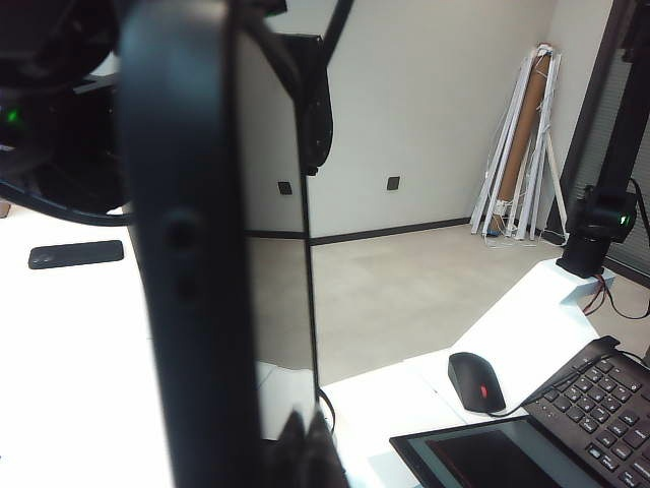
Depth to pixel (509, 205), please. Answer in meters.
~3.71 meters
How far is pixel (556, 284) from me, looking through this camera (meters)?
~0.77 meters
Looking at this photo, what's the depth of the black phone (meters)?
~0.93 meters
